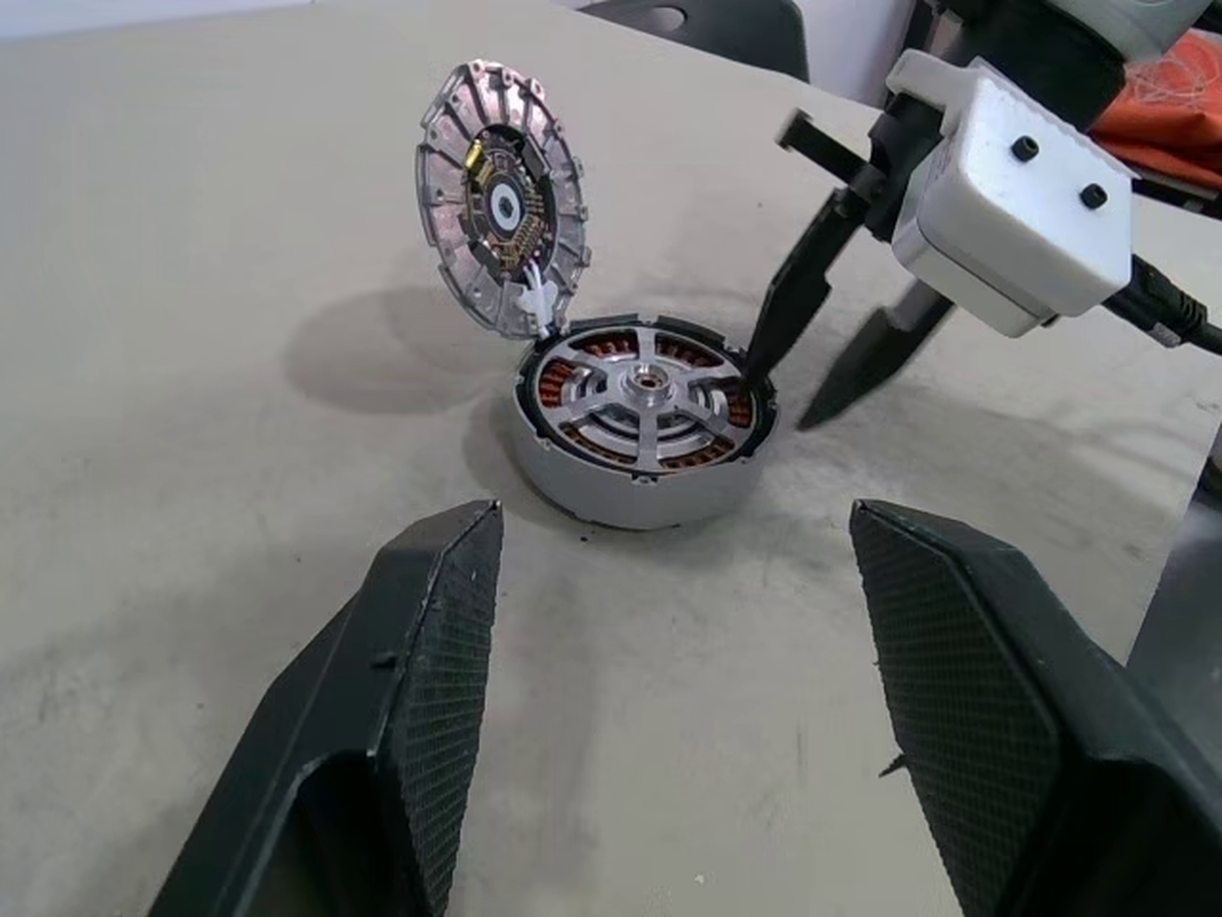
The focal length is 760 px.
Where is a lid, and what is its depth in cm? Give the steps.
Pixel: (499, 172)
Edges: (484, 62), (518, 337)
Size in the image = √((518 - 484)² + (337 - 62)²) = 277 px
True size ≈ 8.1 cm
Depth = focal length × true size / size in the image = 760 × 8.1 / 277 = 22.2 cm
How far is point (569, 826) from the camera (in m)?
0.176
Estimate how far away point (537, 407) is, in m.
0.252
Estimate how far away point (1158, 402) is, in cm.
33.1
